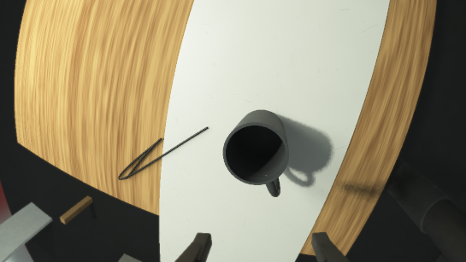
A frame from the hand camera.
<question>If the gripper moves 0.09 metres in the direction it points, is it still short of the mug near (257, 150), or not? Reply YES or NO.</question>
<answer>YES</answer>
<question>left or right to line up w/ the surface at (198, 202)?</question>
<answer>Left</answer>
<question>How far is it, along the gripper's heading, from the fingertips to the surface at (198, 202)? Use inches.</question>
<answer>8.3 inches</answer>
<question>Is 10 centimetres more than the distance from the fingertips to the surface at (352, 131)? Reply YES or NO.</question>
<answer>NO</answer>
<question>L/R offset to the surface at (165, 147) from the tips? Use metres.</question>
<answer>Left: 0.152 metres</answer>
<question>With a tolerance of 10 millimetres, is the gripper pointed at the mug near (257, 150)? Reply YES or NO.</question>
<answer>NO</answer>
